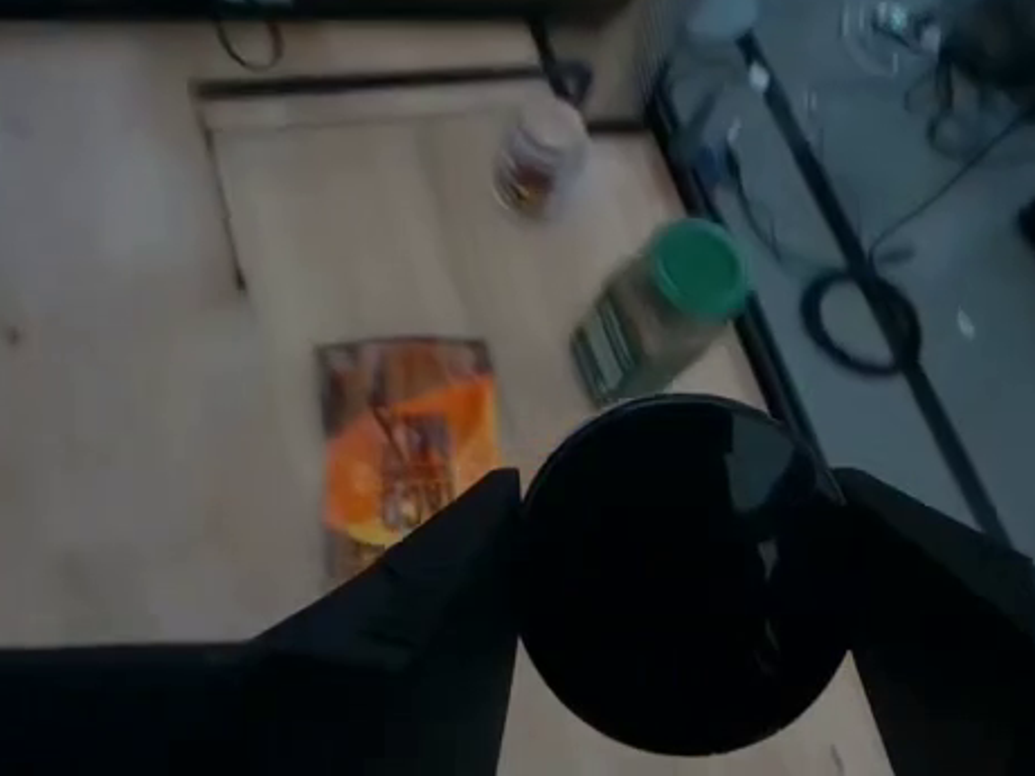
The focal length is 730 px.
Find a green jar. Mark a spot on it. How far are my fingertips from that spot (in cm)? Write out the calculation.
Where the fingertips would meet: at (680, 498), depth ≈ 10.9 cm
Green jar: at (673, 295), depth ≈ 27.9 cm
Ahead = object depth - fingertip depth = 27.9 - 10.9 = 17.0 cm
Right of the fingertips ≈ 1.4 cm
Down from the fingertips ≈ -4.8 cm
Total distance = sqrt(ahead^2 + right^2 + down^2) = sqrt(17.0^2 + 1.4^2 + (-4.8)^2) = 17.7 cm
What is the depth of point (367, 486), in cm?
30.6
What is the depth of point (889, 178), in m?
1.92
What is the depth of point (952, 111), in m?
2.12
